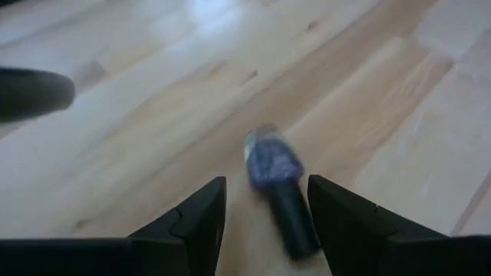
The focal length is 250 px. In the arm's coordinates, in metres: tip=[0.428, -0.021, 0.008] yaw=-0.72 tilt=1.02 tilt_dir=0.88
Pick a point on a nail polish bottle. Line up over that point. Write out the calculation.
Nail polish bottle: pixel (278, 178)
Going straight down, the gripper lands at: (269, 198)
Offset right in the picture: about 0.005 m
Offset up in the picture: about 0.010 m
Picture right, in the arm's axes = (cos(yaw), sin(yaw)) = (cos(-0.72), sin(-0.72)) = (0.752, -0.659)
Picture up, in the arm's axes = (-sin(yaw), cos(yaw)) = (0.659, 0.752)
Move = offset right * picture right + offset up * picture up = 0.005 * (0.752, -0.659) + 0.010 * (0.659, 0.752) = (0.010, 0.004) m
New position = tip + move = (0.428, -0.021) + (0.010, 0.004) = (0.438, -0.017) m
Length of the move = sqrt(0.010^2 + 0.004^2) = 0.011 m
Lined up before the move (within 0.02 m)? 0.011 < 0.02, so yes
